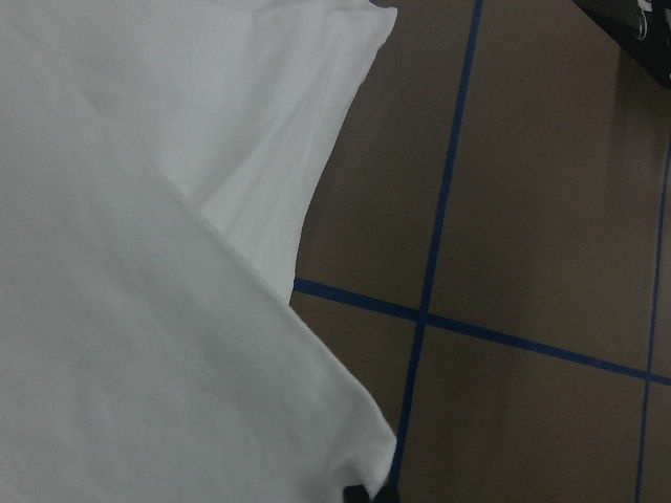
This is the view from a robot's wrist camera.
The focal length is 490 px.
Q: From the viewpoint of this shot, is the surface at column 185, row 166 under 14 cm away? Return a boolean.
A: false
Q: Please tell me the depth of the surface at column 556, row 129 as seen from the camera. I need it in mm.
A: 537 mm
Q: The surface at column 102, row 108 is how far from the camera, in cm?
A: 28.2 cm
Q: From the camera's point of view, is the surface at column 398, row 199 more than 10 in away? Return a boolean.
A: true
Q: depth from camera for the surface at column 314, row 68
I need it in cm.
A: 35.2 cm
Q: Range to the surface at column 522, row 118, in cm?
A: 50.5 cm
